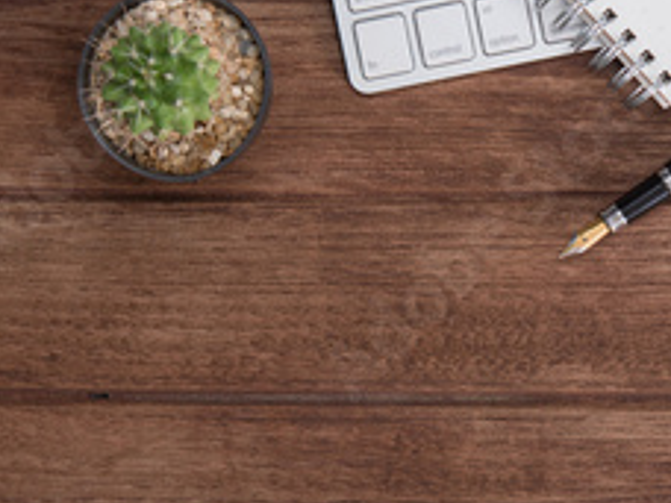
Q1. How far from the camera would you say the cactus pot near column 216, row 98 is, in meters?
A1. 0.51

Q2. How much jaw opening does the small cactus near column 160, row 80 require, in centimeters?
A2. 3

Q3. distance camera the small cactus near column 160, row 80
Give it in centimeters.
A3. 48

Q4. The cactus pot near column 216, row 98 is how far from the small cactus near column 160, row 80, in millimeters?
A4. 34

